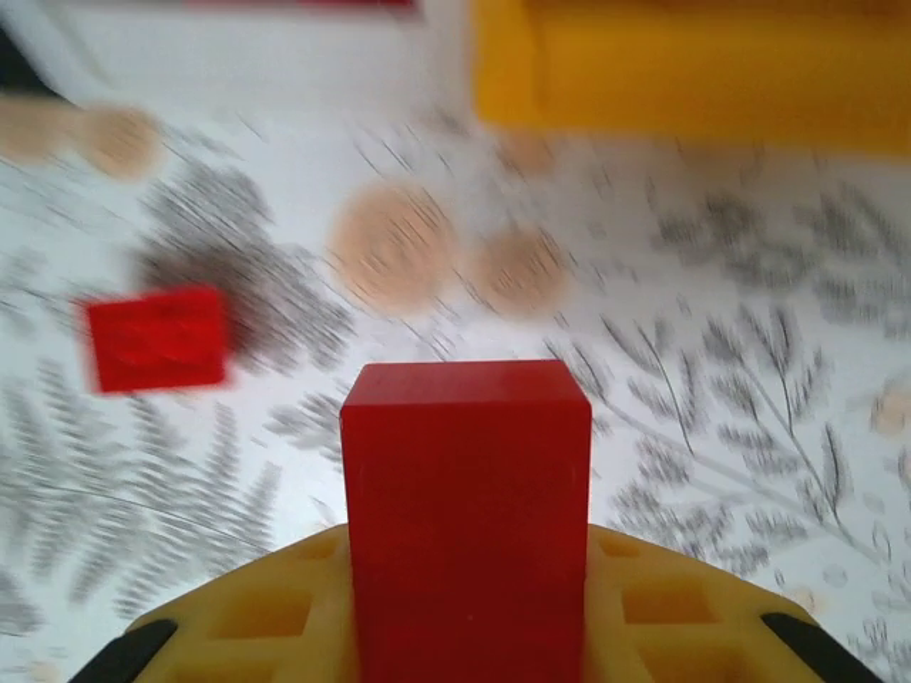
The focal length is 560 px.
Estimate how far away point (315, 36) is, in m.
0.134
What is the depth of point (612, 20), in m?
0.120
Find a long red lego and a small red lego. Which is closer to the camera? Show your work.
Long red lego: at (466, 454), depth ≈ 6.7 cm
Small red lego: at (157, 340), depth ≈ 17.5 cm
Compare the depths: 6.7 < 17.5
Closer to the camera: long red lego
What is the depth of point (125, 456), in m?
0.208
